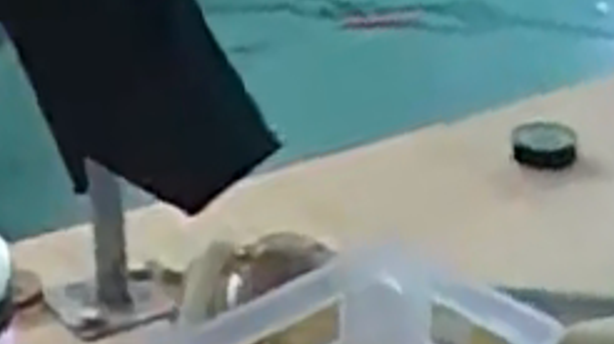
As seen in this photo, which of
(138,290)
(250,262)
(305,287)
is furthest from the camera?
(138,290)

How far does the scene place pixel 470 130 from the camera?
1300 millimetres

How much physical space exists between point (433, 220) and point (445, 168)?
48mm

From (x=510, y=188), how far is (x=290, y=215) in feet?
0.66

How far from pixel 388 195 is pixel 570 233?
166 mm

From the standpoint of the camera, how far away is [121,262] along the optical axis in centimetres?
106.9

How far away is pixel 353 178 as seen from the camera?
1245 millimetres

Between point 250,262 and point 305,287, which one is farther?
point 250,262

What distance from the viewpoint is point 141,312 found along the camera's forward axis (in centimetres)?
110.9

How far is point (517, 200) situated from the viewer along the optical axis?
1.27m

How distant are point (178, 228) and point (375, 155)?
18.7cm

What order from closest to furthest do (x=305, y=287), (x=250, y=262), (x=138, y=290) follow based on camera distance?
(x=305, y=287)
(x=250, y=262)
(x=138, y=290)

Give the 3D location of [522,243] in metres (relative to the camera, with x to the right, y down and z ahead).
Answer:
(0.189, 0.062, 1.270)

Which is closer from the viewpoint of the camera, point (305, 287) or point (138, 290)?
point (305, 287)

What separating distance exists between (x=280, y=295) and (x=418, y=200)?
1.515 ft

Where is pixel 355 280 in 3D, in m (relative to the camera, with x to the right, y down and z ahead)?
(0.029, 0.065, 0.879)

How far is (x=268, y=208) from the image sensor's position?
1.22m

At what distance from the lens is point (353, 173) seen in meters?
1.25

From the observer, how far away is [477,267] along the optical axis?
4.155 ft

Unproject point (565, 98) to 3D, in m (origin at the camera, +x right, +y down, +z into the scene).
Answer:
(0.253, -0.072, 1.417)

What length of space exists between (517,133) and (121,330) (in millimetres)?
406

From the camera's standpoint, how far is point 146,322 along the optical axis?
1068 millimetres
